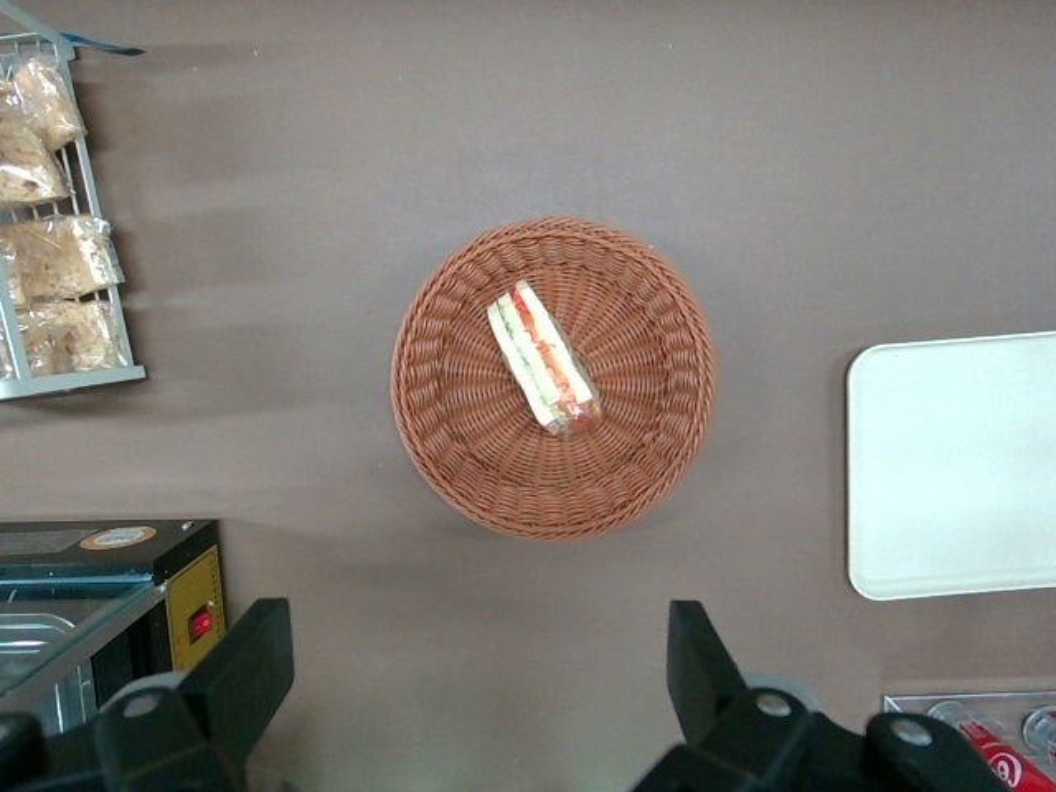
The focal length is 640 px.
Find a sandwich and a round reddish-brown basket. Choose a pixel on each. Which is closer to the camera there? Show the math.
Sandwich: at (543, 358), depth ≈ 52.6 cm
Round reddish-brown basket: at (446, 413), depth ≈ 62.1 cm
Compare the depths: 52.6 < 62.1
Closer: sandwich
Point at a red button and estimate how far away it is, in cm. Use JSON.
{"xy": [200, 624], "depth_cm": 60.0}
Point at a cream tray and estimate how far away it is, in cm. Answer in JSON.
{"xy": [949, 471], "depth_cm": 64.4}
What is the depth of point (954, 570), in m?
0.659
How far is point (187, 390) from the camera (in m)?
0.633
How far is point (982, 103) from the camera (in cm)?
59.7
